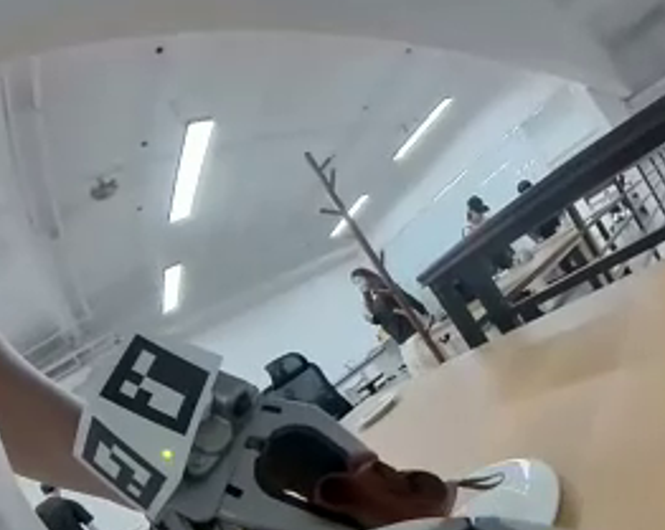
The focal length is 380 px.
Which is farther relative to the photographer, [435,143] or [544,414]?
[435,143]

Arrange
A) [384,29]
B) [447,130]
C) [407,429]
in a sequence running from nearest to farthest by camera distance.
[407,429] → [384,29] → [447,130]

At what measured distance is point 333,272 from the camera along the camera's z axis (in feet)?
19.987

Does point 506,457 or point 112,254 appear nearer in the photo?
point 506,457

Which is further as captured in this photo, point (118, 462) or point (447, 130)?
point (447, 130)

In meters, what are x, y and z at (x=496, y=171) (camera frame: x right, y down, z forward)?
(2.204, -1.392, 5.067)

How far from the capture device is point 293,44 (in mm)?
3570

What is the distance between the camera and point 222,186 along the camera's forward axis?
4.808 m

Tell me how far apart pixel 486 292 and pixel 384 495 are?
2.930 feet

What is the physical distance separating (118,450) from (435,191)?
18.712ft

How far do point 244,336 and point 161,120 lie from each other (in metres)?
3.084

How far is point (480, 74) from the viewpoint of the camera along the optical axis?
5060 millimetres

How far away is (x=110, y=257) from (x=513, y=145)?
5.294 metres

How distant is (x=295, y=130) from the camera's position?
4641 millimetres

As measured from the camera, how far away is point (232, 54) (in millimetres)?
3348

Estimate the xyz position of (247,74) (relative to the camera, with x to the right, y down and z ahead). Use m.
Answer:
(-0.839, -1.744, 3.628)

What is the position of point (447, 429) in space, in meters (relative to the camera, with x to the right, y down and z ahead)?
(0.164, 0.247, 0.522)

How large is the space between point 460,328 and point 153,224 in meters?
4.394

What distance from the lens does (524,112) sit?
4.888 m

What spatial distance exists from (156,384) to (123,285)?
5586 mm

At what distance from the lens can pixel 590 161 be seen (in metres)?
0.666

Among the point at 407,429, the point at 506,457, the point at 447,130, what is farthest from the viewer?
the point at 447,130

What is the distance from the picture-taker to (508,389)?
49.9 cm
